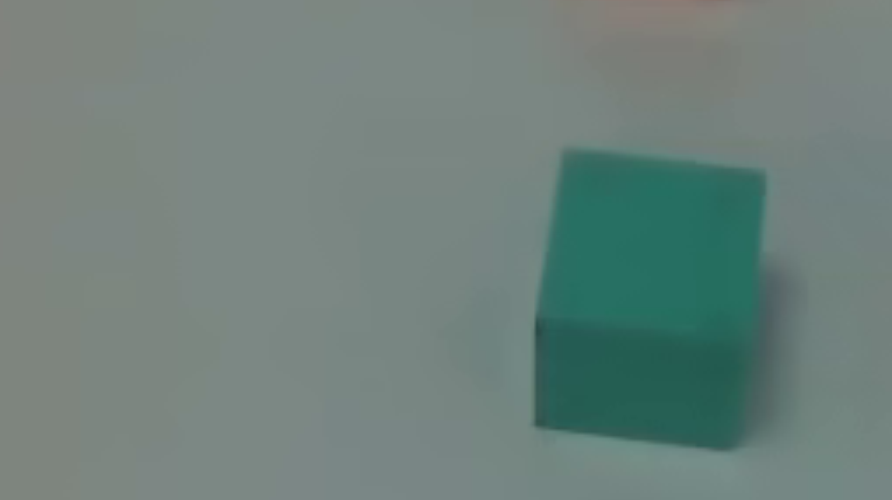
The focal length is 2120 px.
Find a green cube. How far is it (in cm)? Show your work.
Position in the image: (648, 302)
Endpoints: (633, 439), (666, 161)
Size in the image = √((666 − 633)² + (439 − 161)²) = 280 px
Physical size ≈ 5.4 cm
Depth = focal length × physical size / size in the image = 2120 × 5.4 / 280 = 40.9 cm
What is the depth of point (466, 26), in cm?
48.4
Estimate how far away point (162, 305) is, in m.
0.432
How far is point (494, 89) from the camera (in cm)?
47.3
